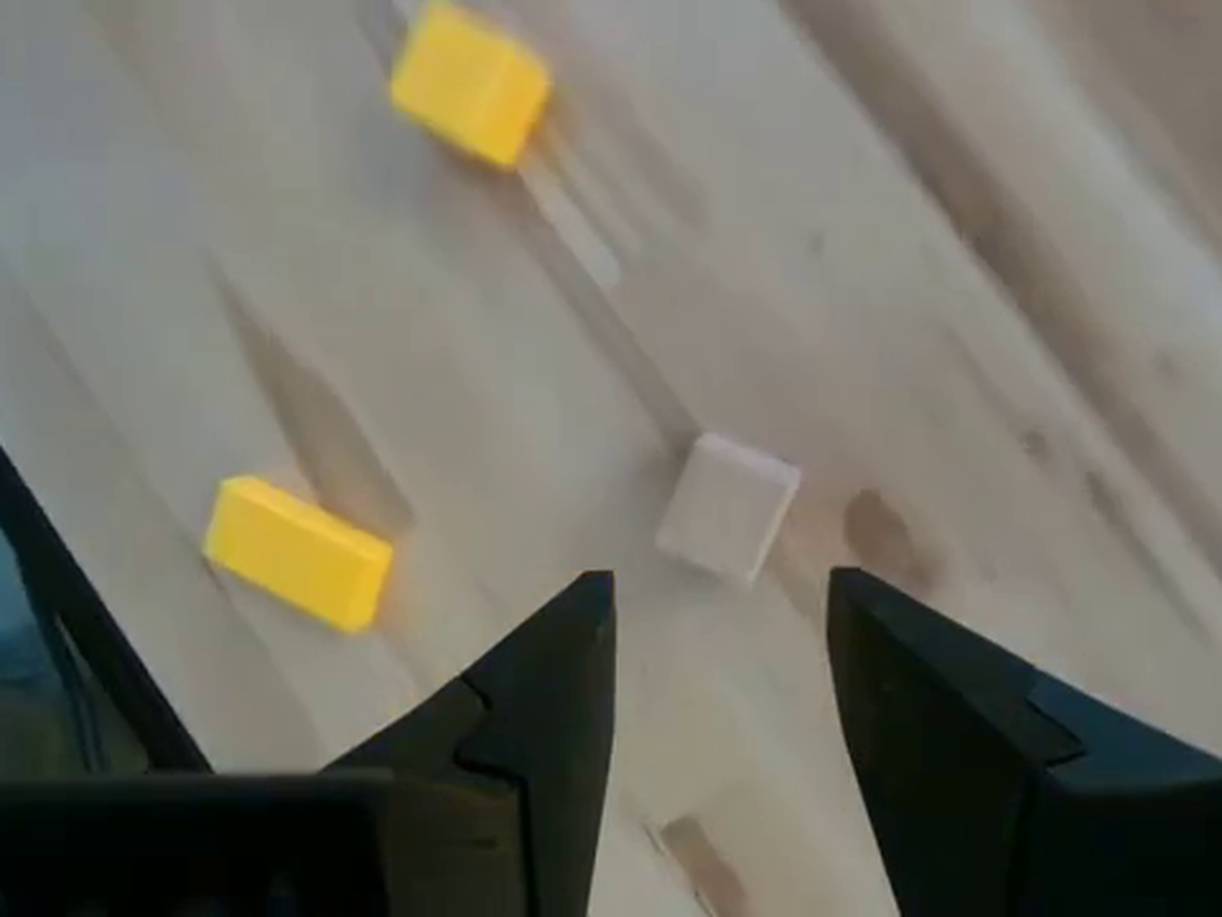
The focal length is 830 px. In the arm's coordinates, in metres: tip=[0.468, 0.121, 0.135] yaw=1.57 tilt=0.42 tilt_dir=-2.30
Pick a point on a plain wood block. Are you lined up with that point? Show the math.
Plain wood block: at (734, 492)
Where the gripper would land: (836, 490)
Gap right in the image ≈ -0.028 m
Gap up in the image ≈ -0.001 m
Image right, in the arm's axes = (cos(yaw), sin(yaw)) = (cos(1.57), sin(1.57)) = (0.001, 1.000)
Image up, in the arm's axes = (-sin(yaw), cos(yaw)) = (-1.000, 0.001)
Move = gap right × image right + gap up × image up = -0.028 × (0.001, 1.000) + (-0.001) × (-1.000, 0.001) = (0.001, -0.028) m
Goal = tip + move = (0.468, 0.121) + (0.001, -0.028) = (0.469, 0.093) m
Length of the move = √(0.001² + (-0.028)²) = 0.028 m
Lined up (within 0.02 m)? 0.028 ≥ 0.02, so no
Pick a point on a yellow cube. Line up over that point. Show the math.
Yellow cube: at (469, 77)
Where the gripper would land: (836, 490)
Gap right in the image ≈ -0.096 m
Gap up in the image ≈ 0.113 m
Image right, in the arm's axes = (cos(yaw), sin(yaw)) = (cos(1.57), sin(1.57)) = (0.001, 1.000)
Image up, in the arm's axes = (-sin(yaw), cos(yaw)) = (-1.000, 0.001)
Move = gap right × image right + gap up × image up = -0.096 × (0.001, 1.000) + 0.113 × (-1.000, 0.001) = (-0.113, -0.096) m
Goal = tip + move = (0.468, 0.121) + (-0.113, -0.096) = (0.355, 0.025) m
Length of the move = √((-0.113)² + (-0.096)²) = 0.148 m
Lined up already (within 0.02 m)? 0.148 ≥ 0.02, so no
